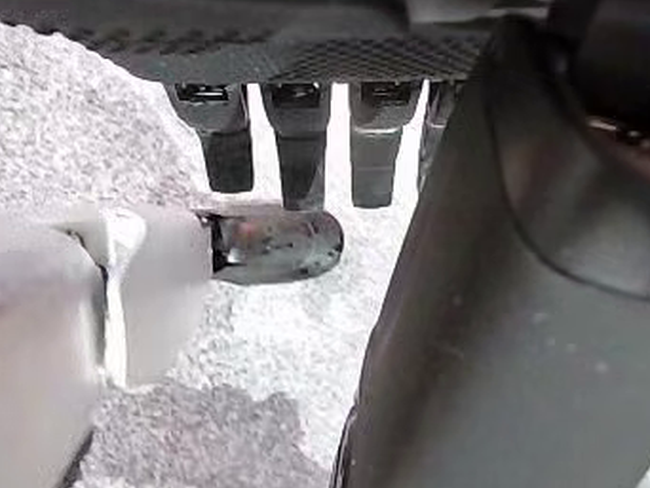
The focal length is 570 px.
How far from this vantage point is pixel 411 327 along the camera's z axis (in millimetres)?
69

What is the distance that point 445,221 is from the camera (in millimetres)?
63

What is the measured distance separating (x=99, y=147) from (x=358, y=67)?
46.9 cm

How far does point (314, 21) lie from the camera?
0.065 metres

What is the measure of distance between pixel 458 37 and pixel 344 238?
1.593ft

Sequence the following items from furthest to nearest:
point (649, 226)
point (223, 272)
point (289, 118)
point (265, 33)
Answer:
point (223, 272)
point (289, 118)
point (265, 33)
point (649, 226)

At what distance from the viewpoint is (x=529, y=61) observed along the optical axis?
2.15 inches

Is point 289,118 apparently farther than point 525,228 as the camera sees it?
Yes

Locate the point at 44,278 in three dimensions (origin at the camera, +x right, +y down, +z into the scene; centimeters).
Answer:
(-7.6, 1.0, 15.6)

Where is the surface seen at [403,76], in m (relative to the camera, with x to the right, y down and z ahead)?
(0.013, -0.028, 0.097)

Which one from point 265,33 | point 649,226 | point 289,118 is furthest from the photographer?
point 289,118

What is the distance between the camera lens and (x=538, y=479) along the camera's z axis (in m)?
0.070

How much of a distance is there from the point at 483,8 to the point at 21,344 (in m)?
0.128

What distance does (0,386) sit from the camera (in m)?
0.125

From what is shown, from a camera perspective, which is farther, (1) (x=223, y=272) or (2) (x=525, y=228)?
(1) (x=223, y=272)

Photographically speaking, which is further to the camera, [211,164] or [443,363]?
[211,164]

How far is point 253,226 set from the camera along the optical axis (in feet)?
1.644

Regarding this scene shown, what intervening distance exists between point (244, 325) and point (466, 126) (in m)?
0.490

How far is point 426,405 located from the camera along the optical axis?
6.9cm

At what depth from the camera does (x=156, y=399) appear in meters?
0.514

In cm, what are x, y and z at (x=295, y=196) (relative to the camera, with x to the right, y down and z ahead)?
(-1.4, -2.1, 25.7)

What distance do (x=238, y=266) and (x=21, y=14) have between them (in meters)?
0.427

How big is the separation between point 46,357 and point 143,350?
8.3 centimetres
